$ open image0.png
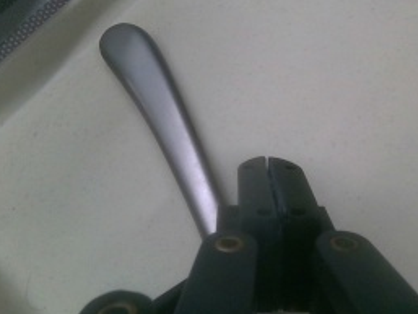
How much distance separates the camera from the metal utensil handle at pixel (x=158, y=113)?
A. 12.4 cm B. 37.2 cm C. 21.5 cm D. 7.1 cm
A
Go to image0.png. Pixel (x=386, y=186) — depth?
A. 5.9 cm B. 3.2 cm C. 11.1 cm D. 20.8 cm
C
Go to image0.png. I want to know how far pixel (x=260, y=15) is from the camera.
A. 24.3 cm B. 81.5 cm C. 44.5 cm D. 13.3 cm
D
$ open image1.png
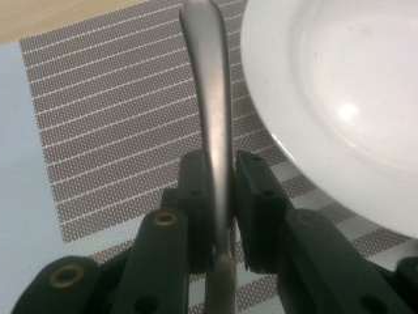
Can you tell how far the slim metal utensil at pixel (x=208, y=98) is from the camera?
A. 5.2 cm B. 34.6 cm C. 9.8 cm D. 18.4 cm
C
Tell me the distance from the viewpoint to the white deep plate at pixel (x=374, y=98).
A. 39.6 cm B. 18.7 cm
B
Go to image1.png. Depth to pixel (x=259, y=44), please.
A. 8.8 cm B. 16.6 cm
B
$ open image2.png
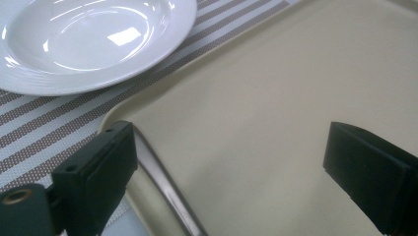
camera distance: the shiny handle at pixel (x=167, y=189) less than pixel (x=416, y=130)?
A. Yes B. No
A
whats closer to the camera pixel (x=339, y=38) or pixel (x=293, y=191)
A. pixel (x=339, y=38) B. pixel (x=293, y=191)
B
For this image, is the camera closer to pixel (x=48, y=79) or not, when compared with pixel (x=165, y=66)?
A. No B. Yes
B
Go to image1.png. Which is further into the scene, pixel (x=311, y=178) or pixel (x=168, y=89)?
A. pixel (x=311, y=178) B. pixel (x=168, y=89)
B
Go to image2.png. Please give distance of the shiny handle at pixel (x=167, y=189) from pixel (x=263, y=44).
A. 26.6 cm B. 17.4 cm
B
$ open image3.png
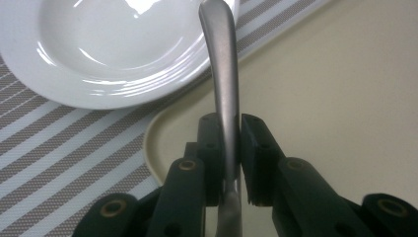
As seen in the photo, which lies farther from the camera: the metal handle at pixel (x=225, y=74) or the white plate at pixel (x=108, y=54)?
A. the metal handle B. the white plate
B
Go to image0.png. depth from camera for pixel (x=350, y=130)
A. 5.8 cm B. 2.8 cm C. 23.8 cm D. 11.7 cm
D
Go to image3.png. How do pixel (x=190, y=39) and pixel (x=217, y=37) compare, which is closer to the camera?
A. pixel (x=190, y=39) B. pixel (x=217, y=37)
B
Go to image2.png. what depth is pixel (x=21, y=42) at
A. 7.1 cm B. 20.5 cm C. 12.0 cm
B
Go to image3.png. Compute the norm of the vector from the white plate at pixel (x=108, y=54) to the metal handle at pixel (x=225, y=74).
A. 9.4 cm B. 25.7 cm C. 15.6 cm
C
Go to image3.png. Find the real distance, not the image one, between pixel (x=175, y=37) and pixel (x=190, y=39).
2.0 cm
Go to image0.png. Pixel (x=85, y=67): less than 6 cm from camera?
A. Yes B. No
B
